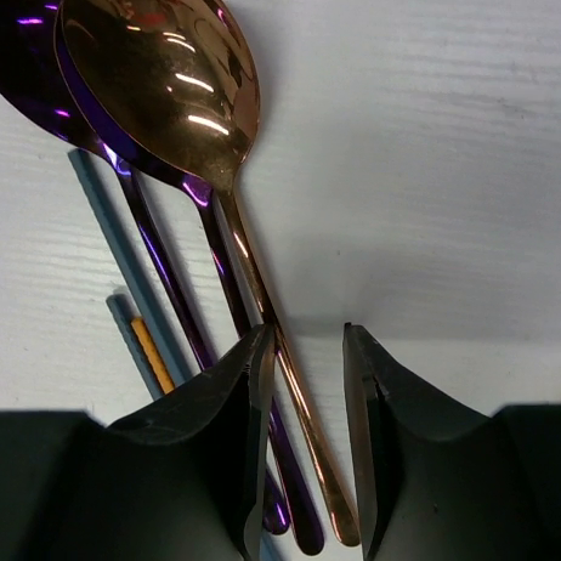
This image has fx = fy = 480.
- Which way should I jog the tool to line it up with the rose-gold spoon at (159, 81), left or right? Answer in a sentence.
- I'd say left.
- What is the distance between the camera and the purple spoon at (7, 51) in mm? Tell me briefly.
- 110 mm, roughly.
- What's the horizontal offset of the purple spoon at (7, 51) from the tool tip in this view in mm? Tell me briefly.
- Probably 70 mm left.
- Along the approach direction, how far is the rose-gold spoon at (159, 81) past the fingertips in mm? Tell me briefly.
- 25 mm in the pointing direction.
